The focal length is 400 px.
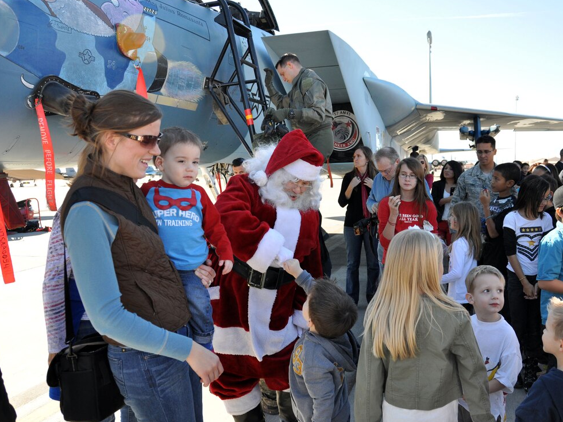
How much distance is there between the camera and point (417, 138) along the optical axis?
14.8 m

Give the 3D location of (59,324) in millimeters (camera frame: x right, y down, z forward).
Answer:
(-833, 425, 1512)

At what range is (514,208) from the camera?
3.32m

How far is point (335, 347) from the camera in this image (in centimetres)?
199

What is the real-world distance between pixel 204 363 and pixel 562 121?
13526 millimetres

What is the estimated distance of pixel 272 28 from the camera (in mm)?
7566

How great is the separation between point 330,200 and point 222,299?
18.0 meters

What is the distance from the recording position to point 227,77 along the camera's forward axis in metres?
5.91

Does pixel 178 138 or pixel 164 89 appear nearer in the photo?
pixel 178 138

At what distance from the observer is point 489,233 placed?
358cm

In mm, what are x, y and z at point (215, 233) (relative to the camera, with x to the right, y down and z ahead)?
(-316, 107, 1910)

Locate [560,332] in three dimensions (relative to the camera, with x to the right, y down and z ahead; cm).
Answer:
(119, 52, 168)

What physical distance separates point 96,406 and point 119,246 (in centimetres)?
58

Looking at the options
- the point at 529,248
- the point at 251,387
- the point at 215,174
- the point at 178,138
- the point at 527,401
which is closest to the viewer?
the point at 527,401

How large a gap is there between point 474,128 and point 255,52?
7.73 m

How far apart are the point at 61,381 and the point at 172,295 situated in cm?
48

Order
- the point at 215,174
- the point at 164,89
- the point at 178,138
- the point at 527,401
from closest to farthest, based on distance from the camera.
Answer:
1. the point at 527,401
2. the point at 178,138
3. the point at 164,89
4. the point at 215,174

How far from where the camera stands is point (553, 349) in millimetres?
1696

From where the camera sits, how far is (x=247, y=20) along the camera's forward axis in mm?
6109

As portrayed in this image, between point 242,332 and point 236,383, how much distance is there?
0.29 metres

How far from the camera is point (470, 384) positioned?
167cm

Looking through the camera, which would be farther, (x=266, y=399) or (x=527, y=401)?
(x=266, y=399)

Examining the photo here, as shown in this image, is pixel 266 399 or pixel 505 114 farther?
pixel 505 114
